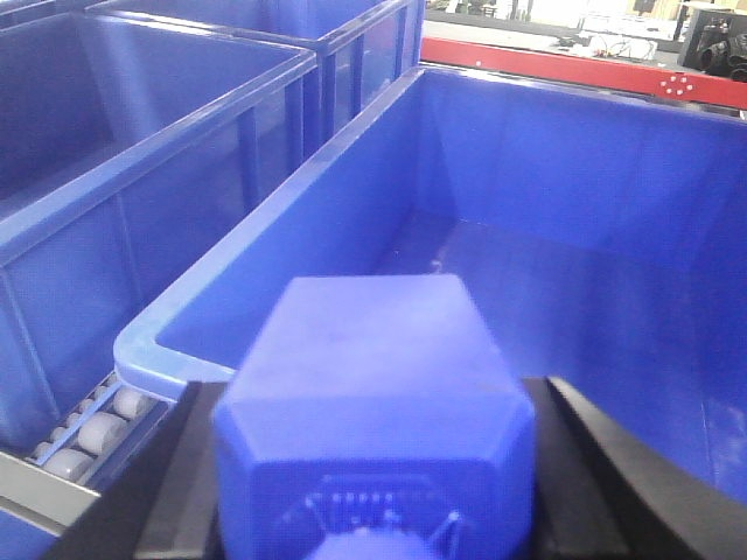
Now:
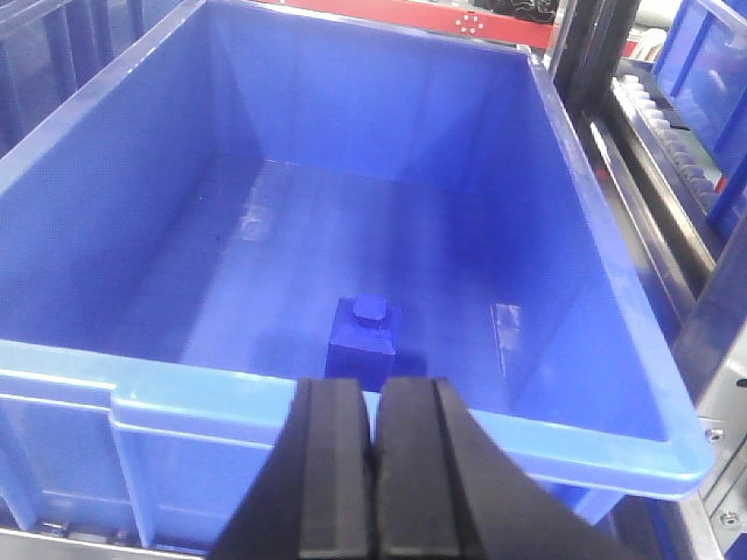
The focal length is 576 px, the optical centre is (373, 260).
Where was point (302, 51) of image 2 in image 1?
[510, 119]
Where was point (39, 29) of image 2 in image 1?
[281, 96]
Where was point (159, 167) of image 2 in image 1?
[367, 222]
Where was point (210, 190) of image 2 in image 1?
[405, 245]
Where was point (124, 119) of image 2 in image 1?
[347, 179]
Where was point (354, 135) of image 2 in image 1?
[553, 202]
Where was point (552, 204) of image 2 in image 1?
out of view
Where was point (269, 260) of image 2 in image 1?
hidden
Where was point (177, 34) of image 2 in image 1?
[398, 102]
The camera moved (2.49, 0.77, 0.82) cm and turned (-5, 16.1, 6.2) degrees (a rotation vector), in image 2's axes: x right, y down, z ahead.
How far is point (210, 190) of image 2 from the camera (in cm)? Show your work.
Same point in image 1: (405, 245)
Lens distortion: small
Without the rotation = (405, 245) rotated by (5, -16.1, -6.2) degrees = (236, 199)
Parallax in x = 236 - 210 = 26 px
Pixels from centre = 236 - 373 = -137 px
Depth = (focal length * move right - pixels from centre * move ahead) / parallax = (576 * 2.49 - (-137) * 0.82) / 26 = (1434.24 - (-112.34)) / 26 = 1546.58 / 26 = 59.5 cm
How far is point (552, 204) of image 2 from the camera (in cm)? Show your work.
Same point in image 1: out of view, so can't triangulate
Depth by eye ~ 43.0 cm
